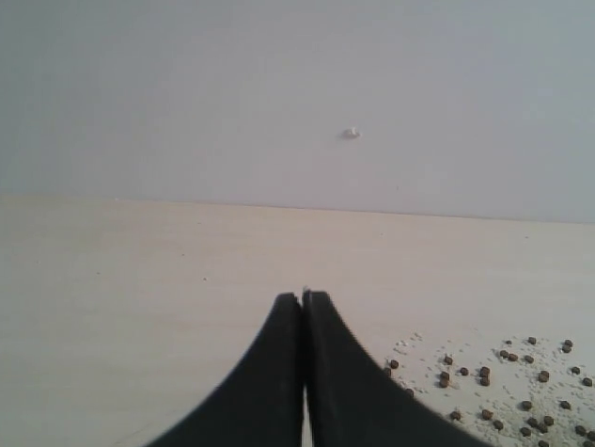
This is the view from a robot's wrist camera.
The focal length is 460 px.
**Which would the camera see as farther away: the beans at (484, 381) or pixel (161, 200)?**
pixel (161, 200)

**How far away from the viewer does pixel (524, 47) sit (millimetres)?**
617

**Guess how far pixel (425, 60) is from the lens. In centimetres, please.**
61.8

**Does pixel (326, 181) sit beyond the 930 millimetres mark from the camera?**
No.

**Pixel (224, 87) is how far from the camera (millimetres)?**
618

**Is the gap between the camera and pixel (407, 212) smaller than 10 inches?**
No.

